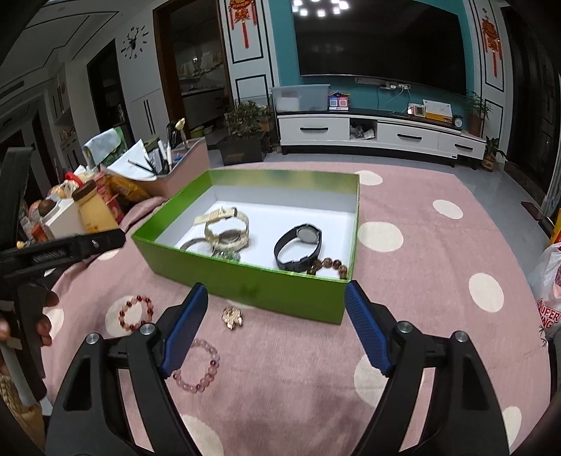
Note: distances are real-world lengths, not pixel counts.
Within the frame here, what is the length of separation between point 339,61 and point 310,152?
0.925 metres

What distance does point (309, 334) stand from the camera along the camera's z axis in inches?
7.73

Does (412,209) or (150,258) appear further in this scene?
(412,209)

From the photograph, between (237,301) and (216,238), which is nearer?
(237,301)

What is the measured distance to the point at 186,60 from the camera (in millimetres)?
2952

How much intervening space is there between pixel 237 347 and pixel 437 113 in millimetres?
2327

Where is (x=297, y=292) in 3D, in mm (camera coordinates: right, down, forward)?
(17, 57, 183)

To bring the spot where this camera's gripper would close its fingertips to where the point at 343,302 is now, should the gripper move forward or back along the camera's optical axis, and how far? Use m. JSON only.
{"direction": "forward", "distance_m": 0.044}

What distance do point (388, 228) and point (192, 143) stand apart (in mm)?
502

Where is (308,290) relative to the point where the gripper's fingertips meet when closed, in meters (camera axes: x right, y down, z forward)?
(0.025, 0.017, 0.047)

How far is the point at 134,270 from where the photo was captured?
0.961ft

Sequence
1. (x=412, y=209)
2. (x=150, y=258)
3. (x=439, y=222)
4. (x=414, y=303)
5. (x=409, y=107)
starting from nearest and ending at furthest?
(x=414, y=303)
(x=150, y=258)
(x=439, y=222)
(x=412, y=209)
(x=409, y=107)

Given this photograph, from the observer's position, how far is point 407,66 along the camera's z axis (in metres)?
1.242

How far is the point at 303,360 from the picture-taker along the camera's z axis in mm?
175

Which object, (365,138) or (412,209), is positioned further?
(365,138)

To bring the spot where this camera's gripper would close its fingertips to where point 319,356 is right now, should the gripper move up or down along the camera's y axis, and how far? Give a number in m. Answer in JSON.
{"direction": "down", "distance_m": 0.086}

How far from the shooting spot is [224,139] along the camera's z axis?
5.841ft

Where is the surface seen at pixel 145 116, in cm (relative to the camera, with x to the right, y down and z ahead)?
(-176.2, -148.7, 220.1)

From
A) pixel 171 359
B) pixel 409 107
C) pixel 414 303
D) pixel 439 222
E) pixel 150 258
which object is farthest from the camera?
pixel 409 107

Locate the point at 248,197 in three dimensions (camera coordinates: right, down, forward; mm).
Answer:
(-53, -56, 394)

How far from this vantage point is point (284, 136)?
1755 millimetres

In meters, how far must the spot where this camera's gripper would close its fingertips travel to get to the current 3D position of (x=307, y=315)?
0.097

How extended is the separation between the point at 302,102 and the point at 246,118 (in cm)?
53.2

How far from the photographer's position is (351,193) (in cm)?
32.3

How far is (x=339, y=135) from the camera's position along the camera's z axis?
163.4 cm

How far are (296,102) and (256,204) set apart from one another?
5.101 ft

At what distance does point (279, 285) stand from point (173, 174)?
39.9cm
